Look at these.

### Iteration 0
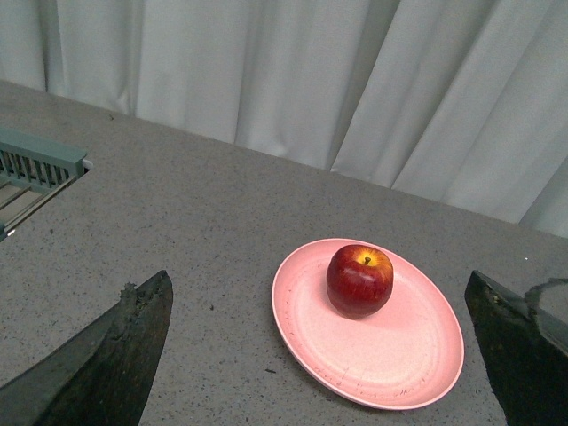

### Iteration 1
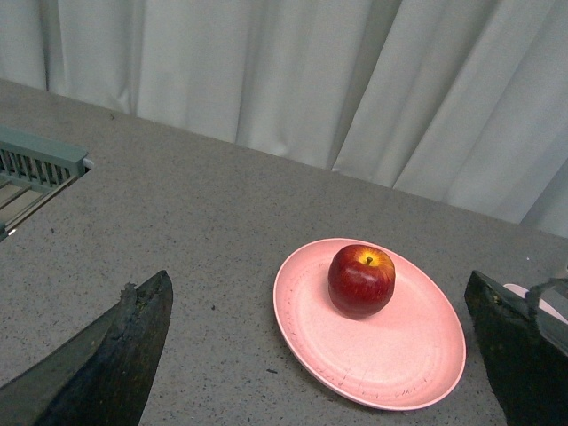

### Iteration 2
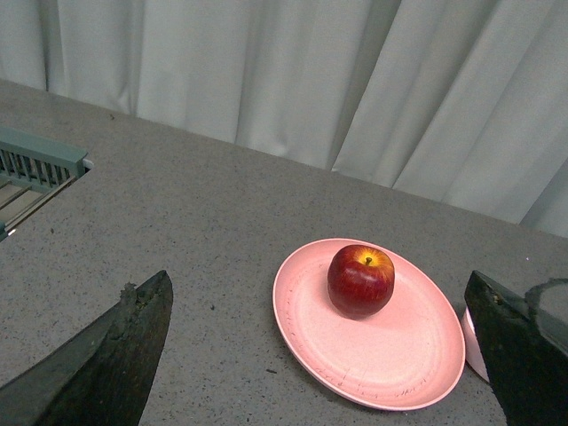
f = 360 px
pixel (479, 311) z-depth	9.2 cm
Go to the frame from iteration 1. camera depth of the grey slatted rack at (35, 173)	58.5 cm
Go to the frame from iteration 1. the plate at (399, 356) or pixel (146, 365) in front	pixel (146, 365)
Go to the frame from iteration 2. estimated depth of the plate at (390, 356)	38.8 cm
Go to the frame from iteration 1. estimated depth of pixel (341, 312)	41.8 cm
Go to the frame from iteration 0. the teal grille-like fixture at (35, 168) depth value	57.5 cm
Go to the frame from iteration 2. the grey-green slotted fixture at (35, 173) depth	58.5 cm
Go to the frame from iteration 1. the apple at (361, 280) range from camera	37.6 cm
